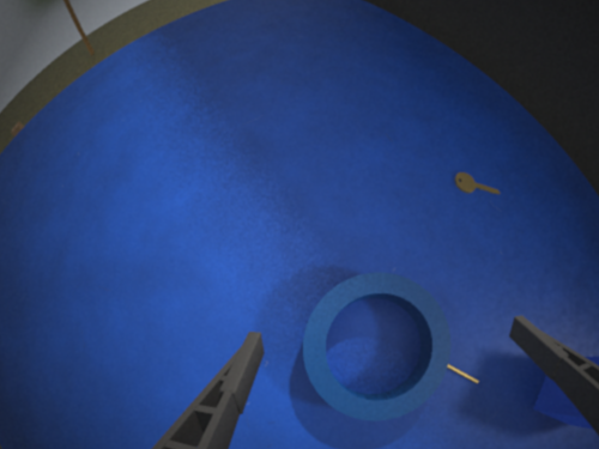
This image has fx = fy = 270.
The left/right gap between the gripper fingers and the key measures 4.6 inches to the right.
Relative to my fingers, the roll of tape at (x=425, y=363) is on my right.
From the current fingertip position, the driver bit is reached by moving 3.2 inches to the right, 3.5 inches down and 2.8 inches forward.
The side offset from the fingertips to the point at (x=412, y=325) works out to 1.5 inches to the right.
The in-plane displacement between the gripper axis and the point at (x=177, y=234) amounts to 6.5 inches to the left and 0.7 inches up.
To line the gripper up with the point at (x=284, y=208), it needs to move 2.7 inches to the left.
